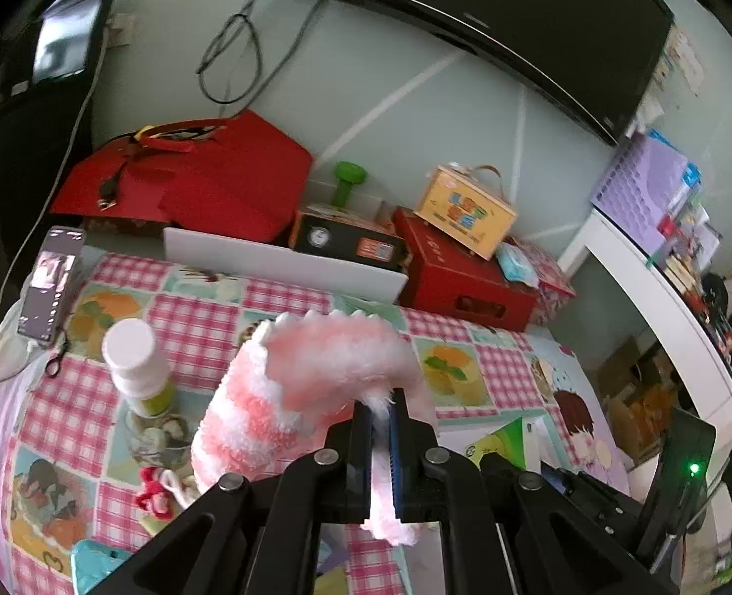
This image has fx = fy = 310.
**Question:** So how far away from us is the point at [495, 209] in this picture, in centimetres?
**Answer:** about 56.8 centimetres

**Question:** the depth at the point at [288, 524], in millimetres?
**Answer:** about 49 millimetres

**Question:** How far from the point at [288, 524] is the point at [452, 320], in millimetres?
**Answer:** about 486 millimetres

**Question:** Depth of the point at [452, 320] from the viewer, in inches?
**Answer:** about 19.9 inches

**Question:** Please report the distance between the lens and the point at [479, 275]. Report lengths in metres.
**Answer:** about 0.586 metres

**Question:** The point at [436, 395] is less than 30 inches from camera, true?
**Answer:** yes

